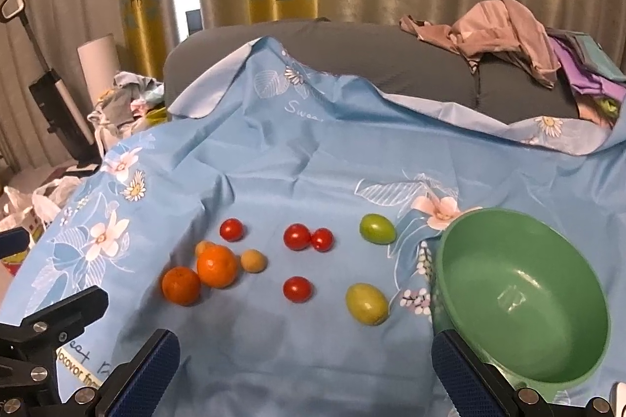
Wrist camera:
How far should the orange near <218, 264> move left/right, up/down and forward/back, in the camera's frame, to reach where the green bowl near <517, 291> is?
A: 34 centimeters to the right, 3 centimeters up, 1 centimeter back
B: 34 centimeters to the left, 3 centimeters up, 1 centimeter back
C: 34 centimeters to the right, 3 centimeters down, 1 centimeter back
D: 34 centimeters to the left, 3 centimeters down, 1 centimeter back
C: 34 centimeters to the right, 3 centimeters down, 1 centimeter back

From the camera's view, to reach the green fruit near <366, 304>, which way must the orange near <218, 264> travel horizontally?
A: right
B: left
A: right

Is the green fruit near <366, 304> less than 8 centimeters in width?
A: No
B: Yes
B: Yes

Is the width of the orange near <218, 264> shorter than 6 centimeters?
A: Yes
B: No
A: Yes

